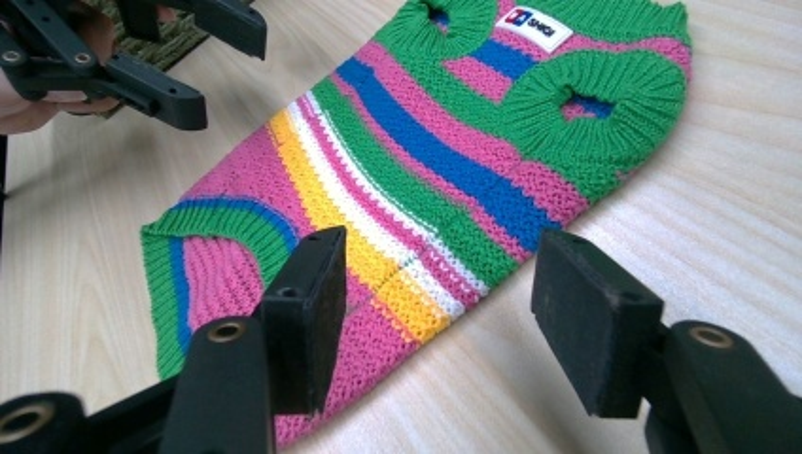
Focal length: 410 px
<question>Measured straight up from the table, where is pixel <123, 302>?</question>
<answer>It's 0.0 cm up.</answer>
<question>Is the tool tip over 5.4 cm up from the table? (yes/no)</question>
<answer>No</answer>
